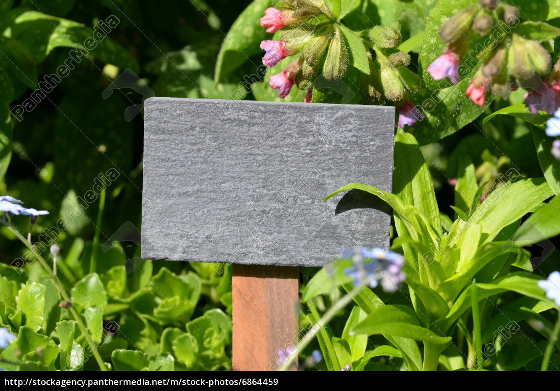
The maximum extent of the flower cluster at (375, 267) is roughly 0.023 m.
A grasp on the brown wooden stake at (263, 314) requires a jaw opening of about 0.026 m.
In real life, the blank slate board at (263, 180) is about 0.097 m long.
